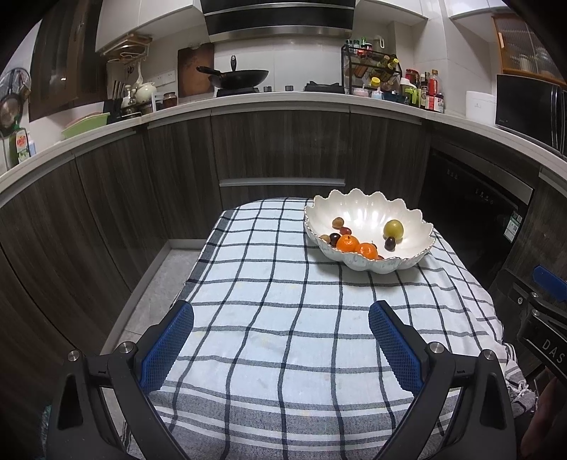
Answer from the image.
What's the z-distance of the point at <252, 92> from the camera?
0.892 metres

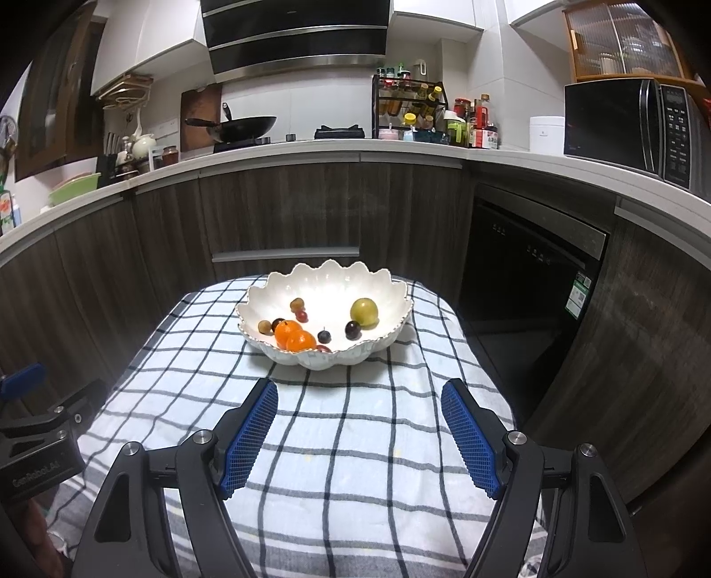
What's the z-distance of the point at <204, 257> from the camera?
0.960 metres

